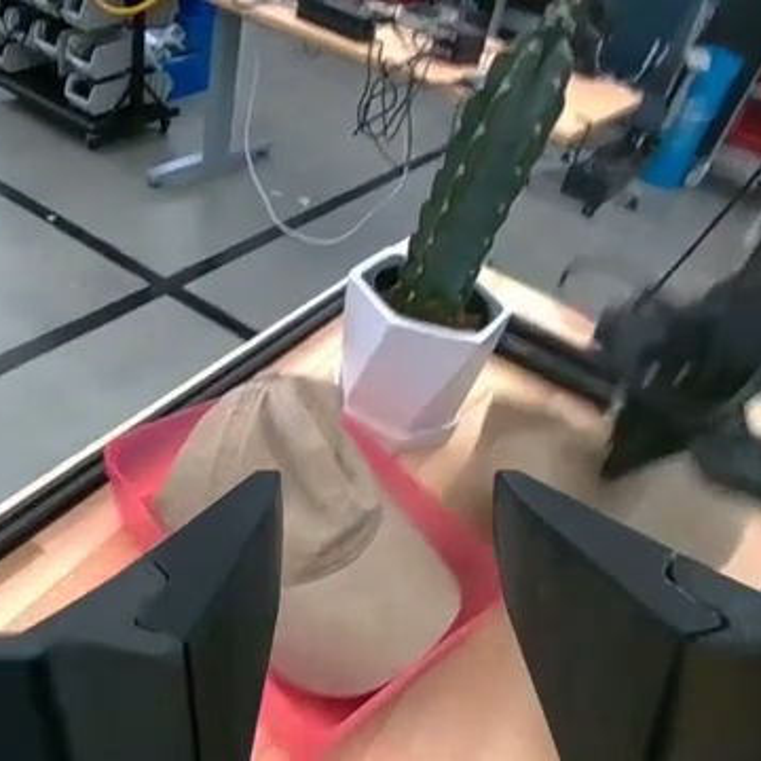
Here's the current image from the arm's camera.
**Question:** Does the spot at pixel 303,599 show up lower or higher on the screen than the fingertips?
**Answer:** lower

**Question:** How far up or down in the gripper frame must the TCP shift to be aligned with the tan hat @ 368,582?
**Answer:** down by 20.2 centimetres

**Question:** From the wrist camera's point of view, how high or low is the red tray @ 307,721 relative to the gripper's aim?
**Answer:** down by 28.9 centimetres

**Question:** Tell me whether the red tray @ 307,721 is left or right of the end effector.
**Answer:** left

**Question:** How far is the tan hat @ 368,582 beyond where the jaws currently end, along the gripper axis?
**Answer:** roughly 26.0 centimetres

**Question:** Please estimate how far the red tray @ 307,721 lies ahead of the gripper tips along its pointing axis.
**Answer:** roughly 23.5 centimetres

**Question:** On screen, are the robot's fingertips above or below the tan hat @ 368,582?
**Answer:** above

